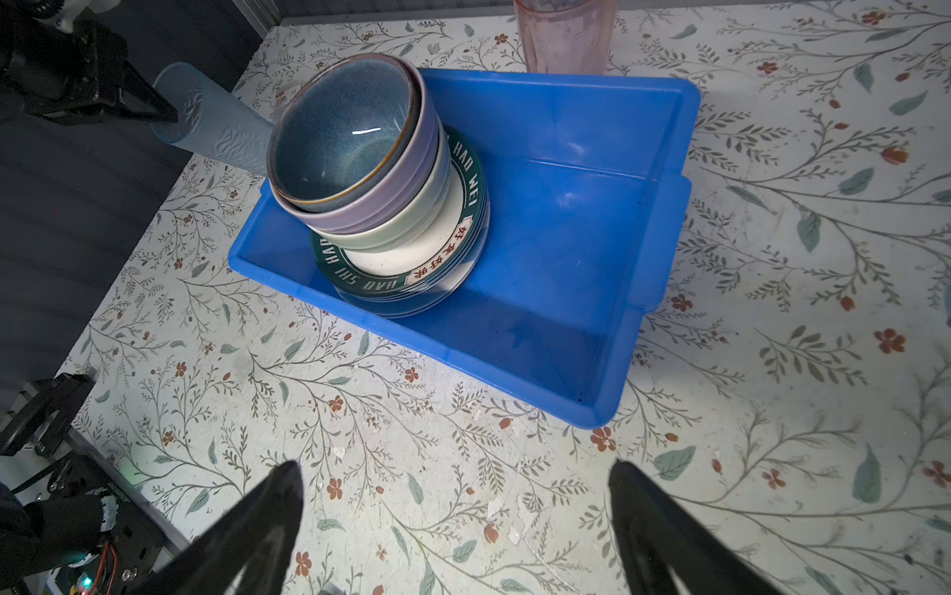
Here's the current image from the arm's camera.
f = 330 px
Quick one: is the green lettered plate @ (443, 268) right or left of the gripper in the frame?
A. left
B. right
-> A
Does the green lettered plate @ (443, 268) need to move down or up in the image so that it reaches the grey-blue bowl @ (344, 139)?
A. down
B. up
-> B
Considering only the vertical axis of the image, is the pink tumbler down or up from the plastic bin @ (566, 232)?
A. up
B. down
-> A
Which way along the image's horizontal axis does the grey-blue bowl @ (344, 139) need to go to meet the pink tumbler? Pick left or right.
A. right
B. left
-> A
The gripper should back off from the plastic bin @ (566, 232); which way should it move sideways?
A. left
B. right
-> A
